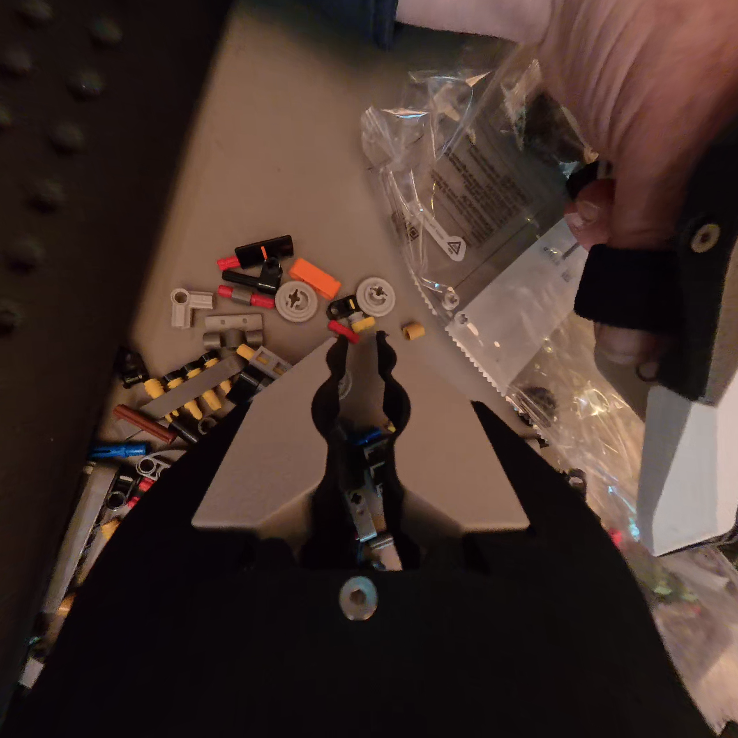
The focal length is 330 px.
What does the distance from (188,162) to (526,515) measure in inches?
7.29

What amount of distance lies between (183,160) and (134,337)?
3.27 inches

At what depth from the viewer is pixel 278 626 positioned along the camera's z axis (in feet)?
0.151

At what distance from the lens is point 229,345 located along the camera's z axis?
140 mm

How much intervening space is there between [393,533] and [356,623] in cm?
11.5

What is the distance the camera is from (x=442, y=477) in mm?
73

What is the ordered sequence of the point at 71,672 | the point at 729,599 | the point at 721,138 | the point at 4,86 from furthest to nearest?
the point at 729,599 > the point at 4,86 > the point at 721,138 > the point at 71,672

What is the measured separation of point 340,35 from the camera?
0.167m

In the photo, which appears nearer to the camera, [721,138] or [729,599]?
[721,138]

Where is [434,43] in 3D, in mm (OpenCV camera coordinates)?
(34, -173, 176)

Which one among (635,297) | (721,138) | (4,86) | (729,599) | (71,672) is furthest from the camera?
(729,599)

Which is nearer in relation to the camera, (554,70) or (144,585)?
(144,585)

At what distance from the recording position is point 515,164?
0.184 meters

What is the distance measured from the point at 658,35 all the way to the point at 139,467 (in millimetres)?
204

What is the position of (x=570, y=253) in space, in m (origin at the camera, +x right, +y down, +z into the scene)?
(0.112, -0.065, 0.187)

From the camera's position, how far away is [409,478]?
2.86 inches

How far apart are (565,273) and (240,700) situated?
211mm

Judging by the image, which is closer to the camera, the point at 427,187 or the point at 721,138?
the point at 721,138

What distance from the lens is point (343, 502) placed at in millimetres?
150

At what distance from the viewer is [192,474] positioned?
0.236 feet

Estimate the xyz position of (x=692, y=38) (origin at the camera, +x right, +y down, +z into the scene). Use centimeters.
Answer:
(7.3, -7.4, 7.6)

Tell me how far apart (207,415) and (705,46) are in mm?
184

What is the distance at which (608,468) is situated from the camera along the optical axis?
173 mm
